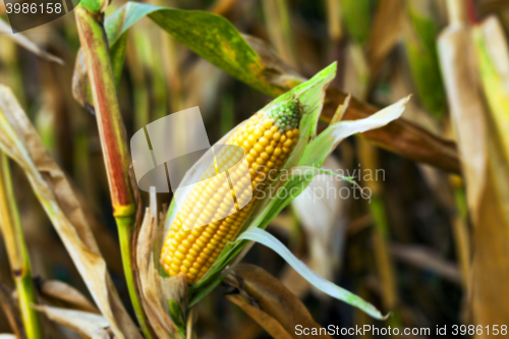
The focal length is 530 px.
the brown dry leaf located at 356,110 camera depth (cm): 48.8
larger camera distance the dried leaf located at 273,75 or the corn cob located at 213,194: dried leaf
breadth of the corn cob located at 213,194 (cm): 4.1
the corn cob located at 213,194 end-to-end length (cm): 15.5
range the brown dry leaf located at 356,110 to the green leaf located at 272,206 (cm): 14.0
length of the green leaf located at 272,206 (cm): 21.6
